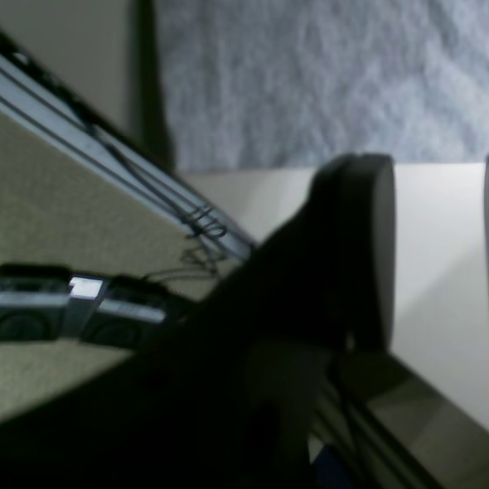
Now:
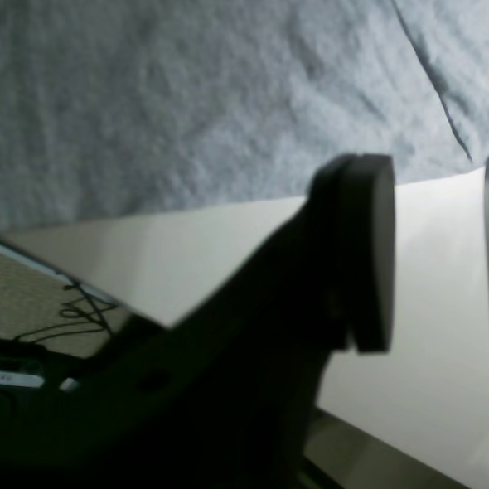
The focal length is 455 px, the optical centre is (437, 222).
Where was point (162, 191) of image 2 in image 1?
[307, 148]
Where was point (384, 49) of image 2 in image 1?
out of view
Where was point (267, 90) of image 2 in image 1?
[404, 56]
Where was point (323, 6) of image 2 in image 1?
out of view
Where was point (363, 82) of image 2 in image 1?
out of view
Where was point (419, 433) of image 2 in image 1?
out of view
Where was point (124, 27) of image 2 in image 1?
out of view
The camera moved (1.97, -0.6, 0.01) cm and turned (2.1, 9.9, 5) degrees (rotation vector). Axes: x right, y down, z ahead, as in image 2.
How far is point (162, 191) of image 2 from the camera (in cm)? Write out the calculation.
In image 1: (307, 148)
Lens distortion: small
Corrected for the turn = (307, 148) rotated by (-2.1, -9.9, -5) degrees = (212, 176)
Shift in x = 212 - 162 = 50 px
Pixels from centre = 212 - 437 = -225 px
Depth = (focal length * move right - pixels from centre * move ahead) / shift = (455 * 1.97 - (-225) * 0.01) / 50 = (896.35 - (-2.25)) / 50 = 898.6 / 50 = 18.0 cm
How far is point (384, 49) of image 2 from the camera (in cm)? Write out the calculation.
In image 1: out of view, so can't triangulate
Estimated depth ~ 24.8 cm
